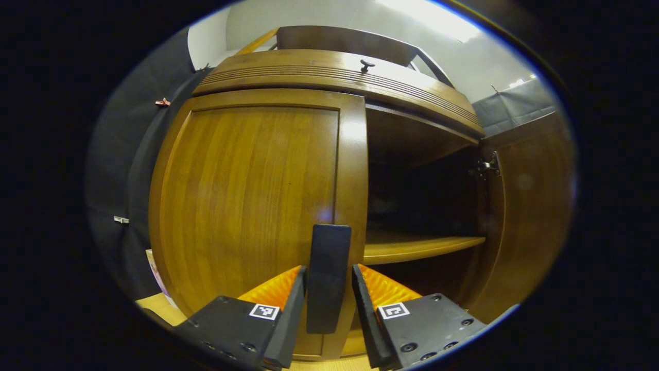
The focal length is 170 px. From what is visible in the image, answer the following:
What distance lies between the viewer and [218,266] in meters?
0.134

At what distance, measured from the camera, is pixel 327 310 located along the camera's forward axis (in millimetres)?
105

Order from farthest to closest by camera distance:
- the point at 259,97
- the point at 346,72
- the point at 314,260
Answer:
the point at 346,72
the point at 259,97
the point at 314,260

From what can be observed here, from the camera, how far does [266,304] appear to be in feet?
0.232

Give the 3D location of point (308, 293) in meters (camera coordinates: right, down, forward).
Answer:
(-0.015, 0.099, 0.110)

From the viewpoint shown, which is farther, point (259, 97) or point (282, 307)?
point (259, 97)

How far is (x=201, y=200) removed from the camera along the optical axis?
0.466 feet

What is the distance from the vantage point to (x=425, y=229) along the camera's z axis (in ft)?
1.216

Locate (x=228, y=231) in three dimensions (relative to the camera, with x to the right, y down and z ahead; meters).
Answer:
(-0.102, 0.050, 0.143)

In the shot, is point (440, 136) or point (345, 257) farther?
point (440, 136)

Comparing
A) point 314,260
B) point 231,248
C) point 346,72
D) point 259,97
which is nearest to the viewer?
point 314,260

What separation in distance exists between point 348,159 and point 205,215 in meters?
0.168

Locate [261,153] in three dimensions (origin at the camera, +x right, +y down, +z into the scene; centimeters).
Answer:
(-6.8, -4.1, 15.7)

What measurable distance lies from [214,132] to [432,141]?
35.1 centimetres

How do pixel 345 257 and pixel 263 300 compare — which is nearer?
pixel 263 300

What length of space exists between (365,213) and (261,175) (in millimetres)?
112

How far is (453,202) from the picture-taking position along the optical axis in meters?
0.292

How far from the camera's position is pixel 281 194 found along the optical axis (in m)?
0.155

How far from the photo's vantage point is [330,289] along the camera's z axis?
0.112 m

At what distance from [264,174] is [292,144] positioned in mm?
45

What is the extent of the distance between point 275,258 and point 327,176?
107 mm

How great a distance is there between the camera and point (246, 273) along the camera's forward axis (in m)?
0.138

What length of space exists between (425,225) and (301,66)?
48.6 centimetres
